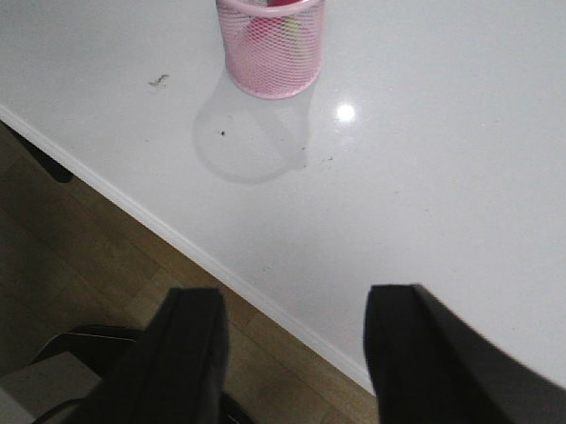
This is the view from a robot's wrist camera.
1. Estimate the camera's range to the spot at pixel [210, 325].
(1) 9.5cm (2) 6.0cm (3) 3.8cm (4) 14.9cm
(1)
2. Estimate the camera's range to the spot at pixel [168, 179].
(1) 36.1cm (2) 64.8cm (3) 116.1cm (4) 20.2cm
(1)
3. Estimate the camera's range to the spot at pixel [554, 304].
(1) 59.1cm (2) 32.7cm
(2)
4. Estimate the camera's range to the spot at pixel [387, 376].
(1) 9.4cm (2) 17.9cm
(1)
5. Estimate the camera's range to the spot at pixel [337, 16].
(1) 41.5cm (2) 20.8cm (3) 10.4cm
(1)
